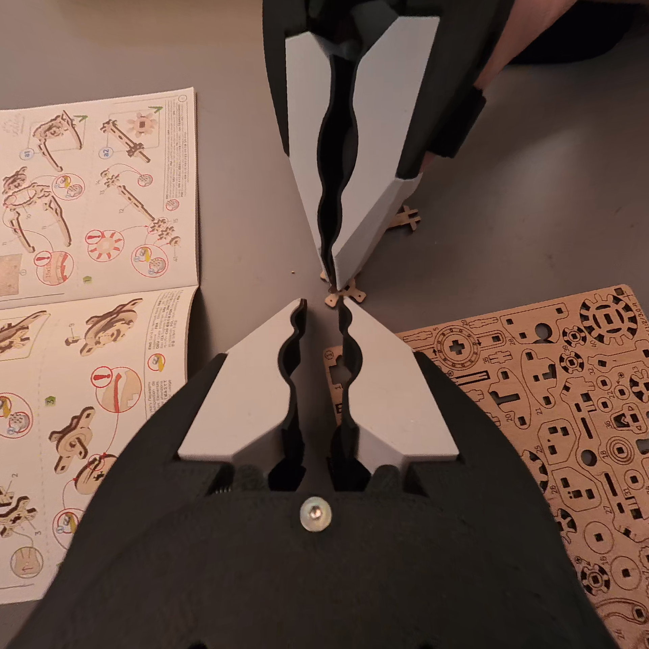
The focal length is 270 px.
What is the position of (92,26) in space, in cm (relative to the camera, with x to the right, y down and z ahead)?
(-18.3, -23.5, 21.5)

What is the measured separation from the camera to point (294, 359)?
107 millimetres

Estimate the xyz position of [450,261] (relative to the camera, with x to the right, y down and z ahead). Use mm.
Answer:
(76, -38, 164)

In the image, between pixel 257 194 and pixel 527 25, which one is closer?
pixel 527 25

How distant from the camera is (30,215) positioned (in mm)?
174

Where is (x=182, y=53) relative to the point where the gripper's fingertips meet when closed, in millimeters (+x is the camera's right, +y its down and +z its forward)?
(-107, -191, 54)

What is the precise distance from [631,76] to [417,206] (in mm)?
189

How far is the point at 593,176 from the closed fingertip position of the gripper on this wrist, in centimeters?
19.3

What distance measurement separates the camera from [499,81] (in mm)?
195

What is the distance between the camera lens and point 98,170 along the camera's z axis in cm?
18.2

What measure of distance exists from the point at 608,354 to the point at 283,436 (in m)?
0.182

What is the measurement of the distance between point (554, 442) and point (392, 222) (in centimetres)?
14.7

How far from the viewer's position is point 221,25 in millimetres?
212

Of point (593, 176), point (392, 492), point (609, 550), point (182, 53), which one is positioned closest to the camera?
point (392, 492)

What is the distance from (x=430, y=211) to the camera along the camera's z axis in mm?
172

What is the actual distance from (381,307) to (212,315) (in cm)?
9.8

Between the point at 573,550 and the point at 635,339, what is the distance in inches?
4.48

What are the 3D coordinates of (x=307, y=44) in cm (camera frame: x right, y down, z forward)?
(-0.6, -10.5, 10.2)

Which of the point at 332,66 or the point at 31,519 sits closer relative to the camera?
the point at 332,66

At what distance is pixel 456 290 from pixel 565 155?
4.88 inches

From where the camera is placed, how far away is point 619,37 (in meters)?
0.192

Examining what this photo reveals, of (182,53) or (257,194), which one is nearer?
(257,194)

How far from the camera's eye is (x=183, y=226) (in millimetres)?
170

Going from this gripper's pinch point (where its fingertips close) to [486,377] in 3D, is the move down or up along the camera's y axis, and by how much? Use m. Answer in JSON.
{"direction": "down", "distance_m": 0.043}

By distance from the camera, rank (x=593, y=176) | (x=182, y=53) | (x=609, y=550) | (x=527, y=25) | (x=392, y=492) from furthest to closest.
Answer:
(x=182, y=53) > (x=593, y=176) > (x=609, y=550) > (x=527, y=25) > (x=392, y=492)

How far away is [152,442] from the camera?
0.067 metres

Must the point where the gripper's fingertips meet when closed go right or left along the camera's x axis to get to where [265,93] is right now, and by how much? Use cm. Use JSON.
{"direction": "left", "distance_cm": 4.2}
